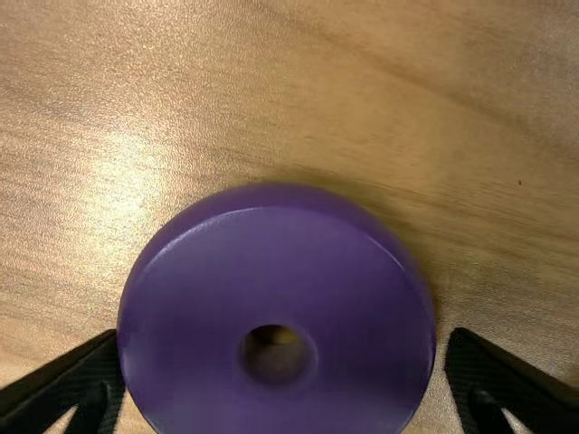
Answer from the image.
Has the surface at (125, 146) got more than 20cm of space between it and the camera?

No.

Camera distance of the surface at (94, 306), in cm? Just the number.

10.2

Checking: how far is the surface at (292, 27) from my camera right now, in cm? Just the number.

8.4

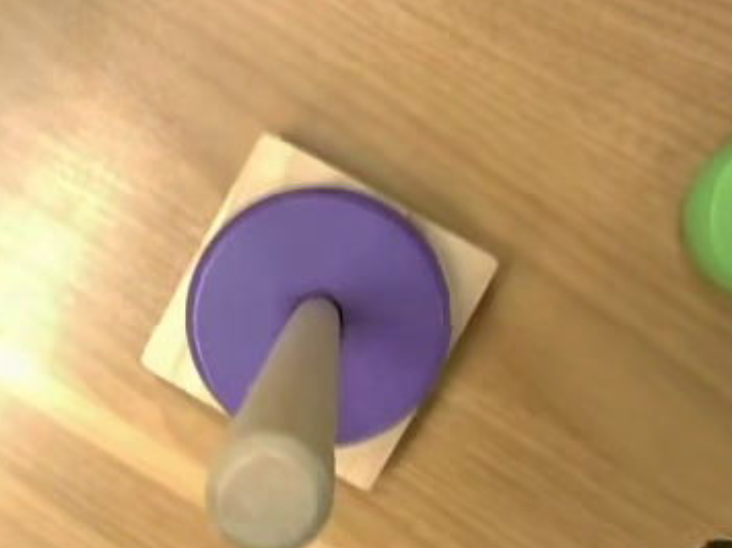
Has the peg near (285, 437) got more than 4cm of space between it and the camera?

Yes.

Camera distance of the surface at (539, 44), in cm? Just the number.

26.7

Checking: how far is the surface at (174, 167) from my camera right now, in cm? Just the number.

26.4

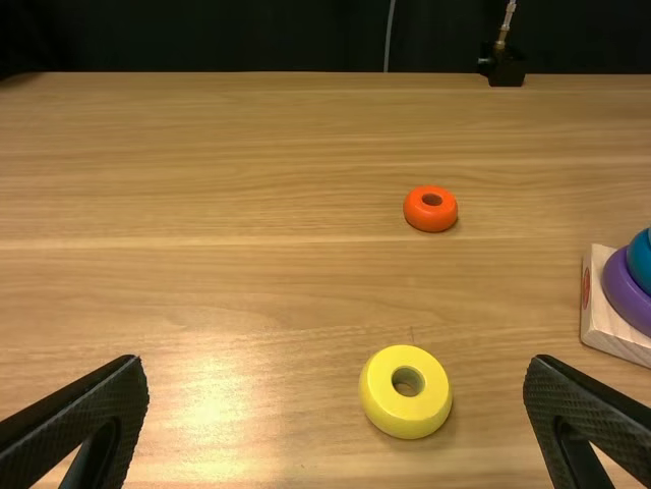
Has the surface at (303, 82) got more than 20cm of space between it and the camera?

Yes.

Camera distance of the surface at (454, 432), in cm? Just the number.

20.5

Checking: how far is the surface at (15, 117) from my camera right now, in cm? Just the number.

45.4

